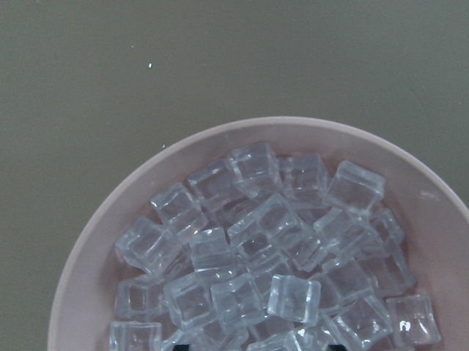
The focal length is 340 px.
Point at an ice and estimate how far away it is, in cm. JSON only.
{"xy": [414, 325], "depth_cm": 18.1}
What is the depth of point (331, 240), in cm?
18.4
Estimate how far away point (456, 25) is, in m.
0.256
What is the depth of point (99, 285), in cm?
17.1
